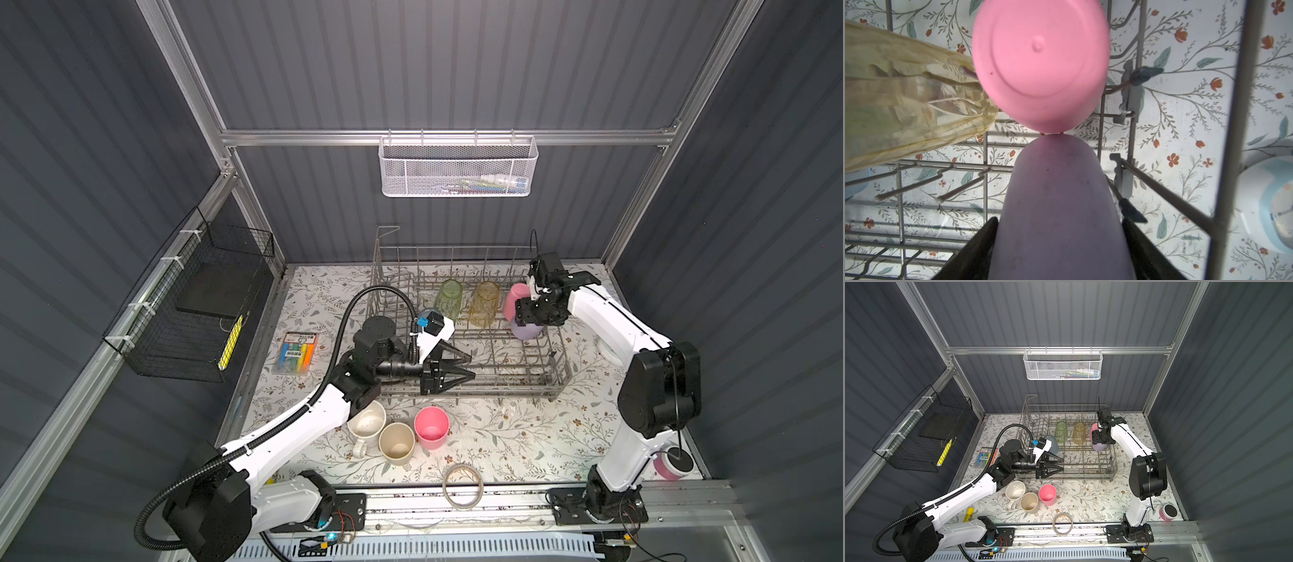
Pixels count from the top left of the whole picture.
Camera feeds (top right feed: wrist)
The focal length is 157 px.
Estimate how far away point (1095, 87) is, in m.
0.068
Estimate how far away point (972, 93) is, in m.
0.127
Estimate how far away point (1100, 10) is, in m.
0.064
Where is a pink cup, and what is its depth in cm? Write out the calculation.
Position in the image: (1039, 63)
Edges: (975, 66), (1108, 66)
Apparent size = 1108 − 975 = 133 px
Actual size ≈ 5.7 cm
Depth = focal length × actual size / apparent size = 157 × 5.7 / 133 = 6.7 cm
